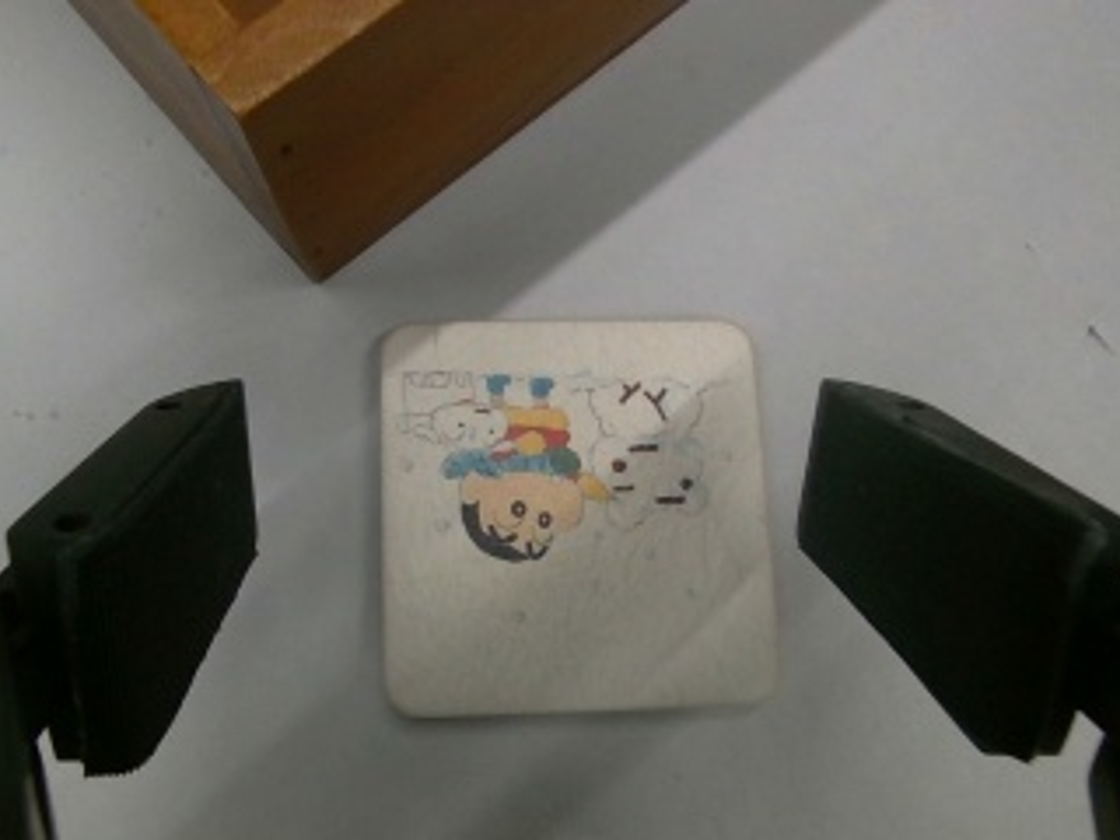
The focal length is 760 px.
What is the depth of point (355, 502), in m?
0.117
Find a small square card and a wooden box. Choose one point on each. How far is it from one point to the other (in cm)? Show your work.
Small square card: at (579, 568), depth ~ 11.2 cm
Wooden box: at (341, 99), depth ~ 8.3 cm
Gap across the image ~ 6.4 cm
Depth gap = 11.2 - 8.3 = 2.9 cm
Total distance = sqrt(gap across the image**2 + depth gap**2) = sqrt(6.4**2 + 2.9**2) = 7.0 cm
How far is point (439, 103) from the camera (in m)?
0.100
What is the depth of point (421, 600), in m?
0.111
